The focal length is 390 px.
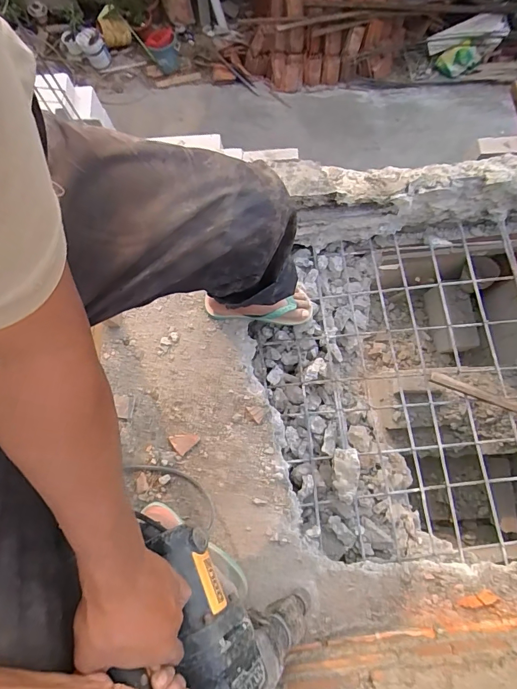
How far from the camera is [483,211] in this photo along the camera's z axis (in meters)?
1.070

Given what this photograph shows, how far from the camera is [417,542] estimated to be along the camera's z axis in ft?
3.100

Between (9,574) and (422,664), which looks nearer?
(9,574)

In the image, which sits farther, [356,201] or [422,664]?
[356,201]

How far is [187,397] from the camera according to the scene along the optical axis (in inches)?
36.27

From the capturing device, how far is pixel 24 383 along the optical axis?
253mm

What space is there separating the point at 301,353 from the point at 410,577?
0.552 metres

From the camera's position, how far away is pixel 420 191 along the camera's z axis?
1.002 metres

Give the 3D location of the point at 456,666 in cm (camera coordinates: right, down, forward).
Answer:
(31.5, 51.3, 62.3)

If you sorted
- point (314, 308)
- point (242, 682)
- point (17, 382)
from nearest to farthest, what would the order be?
point (17, 382), point (242, 682), point (314, 308)

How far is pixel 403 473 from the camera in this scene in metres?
1.045

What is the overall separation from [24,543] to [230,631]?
0.268 metres

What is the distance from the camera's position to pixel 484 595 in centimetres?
79.3

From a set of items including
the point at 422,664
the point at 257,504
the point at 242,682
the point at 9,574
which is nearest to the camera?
the point at 9,574

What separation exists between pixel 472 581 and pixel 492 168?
0.961 metres

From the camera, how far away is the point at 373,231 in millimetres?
1054

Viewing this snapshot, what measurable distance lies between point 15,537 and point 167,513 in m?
0.497

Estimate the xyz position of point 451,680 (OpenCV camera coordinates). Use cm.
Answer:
(28.5, 49.7, 58.0)

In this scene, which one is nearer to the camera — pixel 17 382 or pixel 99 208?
pixel 17 382

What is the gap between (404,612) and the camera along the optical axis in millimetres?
791

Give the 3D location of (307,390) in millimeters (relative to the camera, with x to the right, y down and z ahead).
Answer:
(130, 122, 1027)

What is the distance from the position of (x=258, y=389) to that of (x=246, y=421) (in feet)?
0.290

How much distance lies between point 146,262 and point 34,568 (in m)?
0.329
